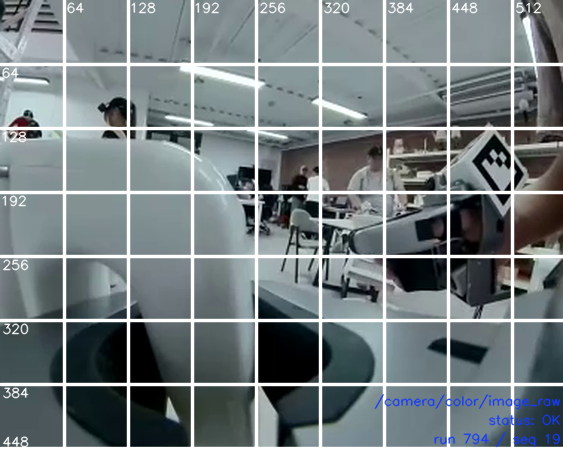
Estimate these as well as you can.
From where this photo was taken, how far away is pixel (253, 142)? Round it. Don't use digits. Four hundred ninety-six centimetres
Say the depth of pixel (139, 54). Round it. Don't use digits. Two hundred twenty-eight centimetres
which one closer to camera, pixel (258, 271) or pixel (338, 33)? Pixel (338, 33)
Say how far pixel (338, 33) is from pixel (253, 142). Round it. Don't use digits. Three hundred thirty-four centimetres
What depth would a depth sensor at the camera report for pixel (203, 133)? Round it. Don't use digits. Four hundred thirty-two centimetres
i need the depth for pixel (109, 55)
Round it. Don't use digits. Two hundred ten centimetres
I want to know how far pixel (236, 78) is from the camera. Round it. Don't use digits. Two hundred fifty-two centimetres
